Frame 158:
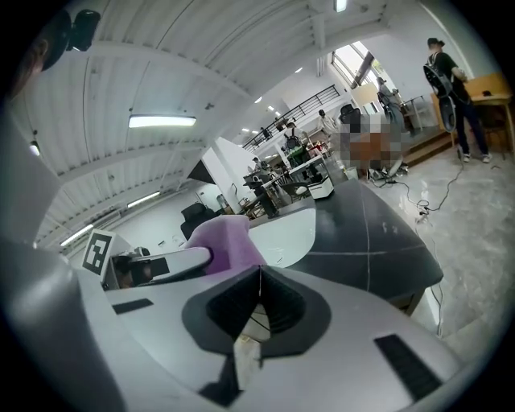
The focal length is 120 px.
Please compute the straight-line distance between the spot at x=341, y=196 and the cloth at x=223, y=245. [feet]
~1.4 feet

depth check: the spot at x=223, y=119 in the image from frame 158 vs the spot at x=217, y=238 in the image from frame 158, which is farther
the spot at x=223, y=119 in the image from frame 158

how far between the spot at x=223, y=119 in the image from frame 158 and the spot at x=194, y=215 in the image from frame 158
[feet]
~8.9 feet

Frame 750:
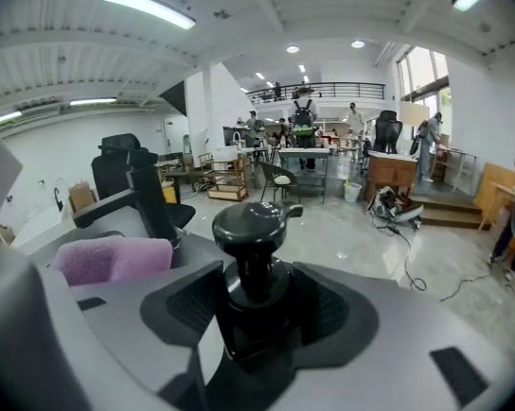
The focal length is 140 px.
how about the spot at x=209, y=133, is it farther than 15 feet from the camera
no

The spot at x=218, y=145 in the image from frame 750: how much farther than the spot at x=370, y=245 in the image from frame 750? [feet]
~5.2 feet

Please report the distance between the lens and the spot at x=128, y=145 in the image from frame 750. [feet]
~3.1 feet

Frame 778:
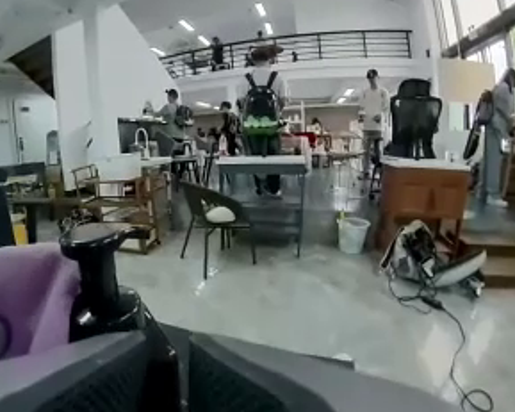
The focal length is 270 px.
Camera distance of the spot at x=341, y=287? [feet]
~6.0 feet

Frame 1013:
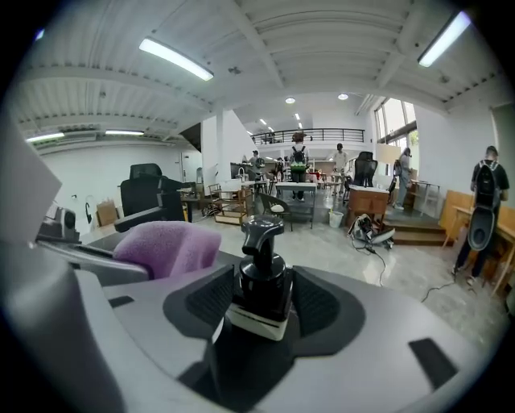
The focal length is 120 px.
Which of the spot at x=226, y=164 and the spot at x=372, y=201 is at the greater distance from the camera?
the spot at x=226, y=164

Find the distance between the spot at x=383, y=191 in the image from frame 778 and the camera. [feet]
~7.3 feet

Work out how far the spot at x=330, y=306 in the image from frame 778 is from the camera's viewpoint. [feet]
~5.4 feet

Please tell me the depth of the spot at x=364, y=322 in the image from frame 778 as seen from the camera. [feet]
~4.9 feet

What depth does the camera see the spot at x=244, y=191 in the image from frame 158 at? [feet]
~11.1 feet

